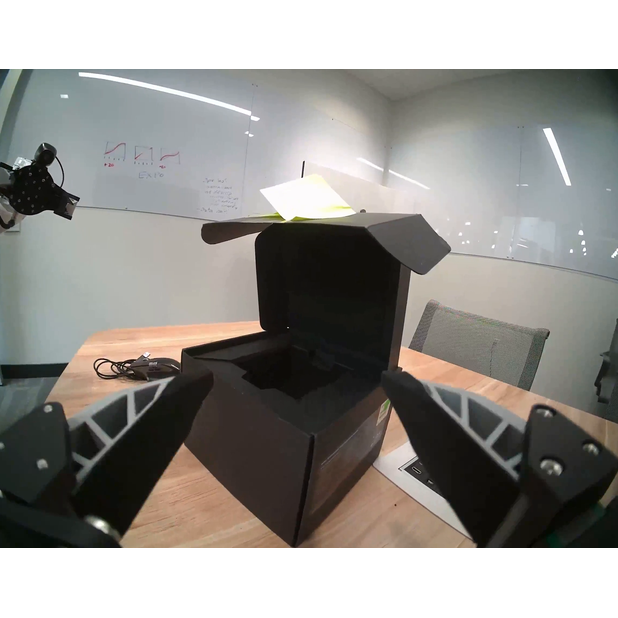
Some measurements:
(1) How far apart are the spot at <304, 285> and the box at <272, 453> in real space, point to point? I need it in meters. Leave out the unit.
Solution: 0.27
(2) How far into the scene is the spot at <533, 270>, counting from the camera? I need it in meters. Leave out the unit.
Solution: 1.96
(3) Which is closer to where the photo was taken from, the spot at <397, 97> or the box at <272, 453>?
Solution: box at <272, 453>
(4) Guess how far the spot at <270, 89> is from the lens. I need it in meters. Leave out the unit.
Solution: 2.03
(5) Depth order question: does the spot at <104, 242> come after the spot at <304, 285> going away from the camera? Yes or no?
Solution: Yes.
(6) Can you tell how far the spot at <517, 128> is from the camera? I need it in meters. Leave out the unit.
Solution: 1.89
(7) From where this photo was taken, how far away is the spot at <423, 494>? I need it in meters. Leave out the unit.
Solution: 0.33
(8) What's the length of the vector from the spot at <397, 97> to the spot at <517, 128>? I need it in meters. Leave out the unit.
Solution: 1.53
